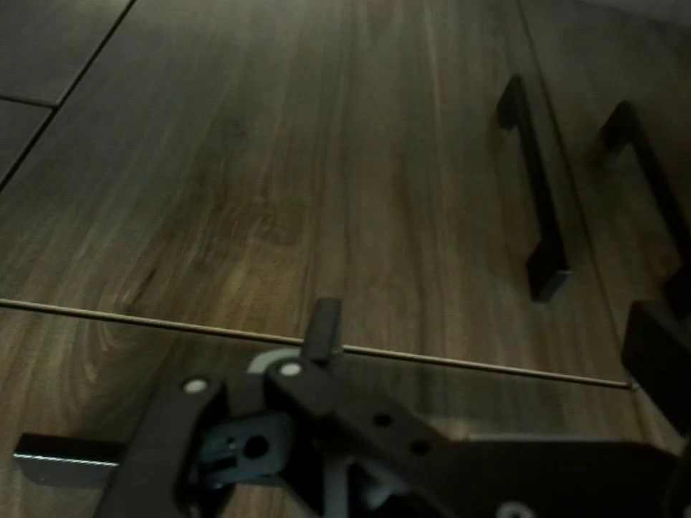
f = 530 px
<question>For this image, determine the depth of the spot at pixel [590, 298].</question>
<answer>367 mm</answer>
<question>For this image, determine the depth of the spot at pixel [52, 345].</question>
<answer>279 mm</answer>
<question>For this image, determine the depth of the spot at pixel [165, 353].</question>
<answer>286 mm</answer>
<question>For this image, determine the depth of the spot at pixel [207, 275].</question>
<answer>322 mm</answer>
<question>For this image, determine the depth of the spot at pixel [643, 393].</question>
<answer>319 mm</answer>
